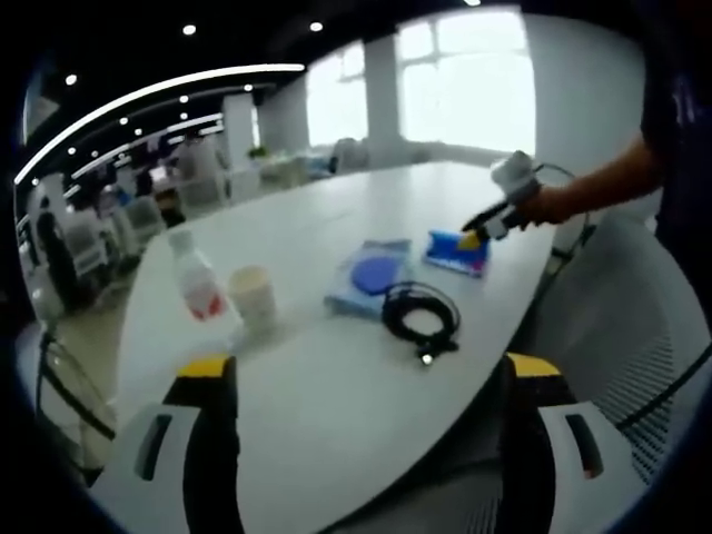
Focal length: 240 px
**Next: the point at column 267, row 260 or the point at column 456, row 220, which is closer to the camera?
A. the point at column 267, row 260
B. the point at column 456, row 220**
A

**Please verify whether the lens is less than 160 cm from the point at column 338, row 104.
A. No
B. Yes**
A

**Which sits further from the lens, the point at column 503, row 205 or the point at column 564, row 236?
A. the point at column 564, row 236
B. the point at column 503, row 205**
A

